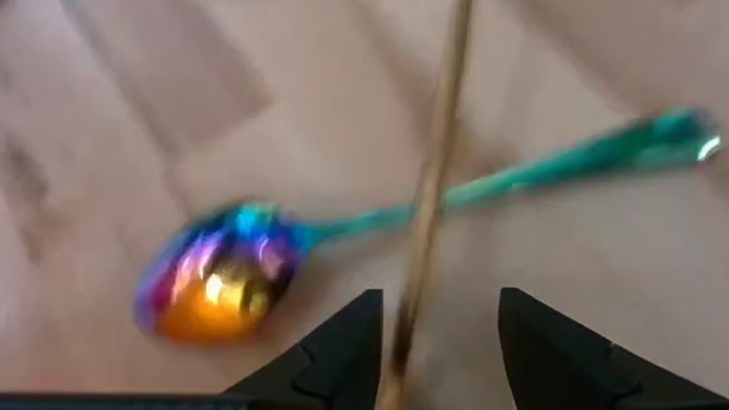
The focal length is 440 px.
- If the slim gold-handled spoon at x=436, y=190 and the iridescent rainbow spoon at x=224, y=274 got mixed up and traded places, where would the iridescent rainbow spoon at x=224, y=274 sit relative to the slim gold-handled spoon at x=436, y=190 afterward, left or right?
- Right
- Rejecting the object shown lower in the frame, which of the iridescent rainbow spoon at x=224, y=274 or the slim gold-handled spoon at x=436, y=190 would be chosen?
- The slim gold-handled spoon
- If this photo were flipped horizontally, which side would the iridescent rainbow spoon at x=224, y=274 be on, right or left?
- Right
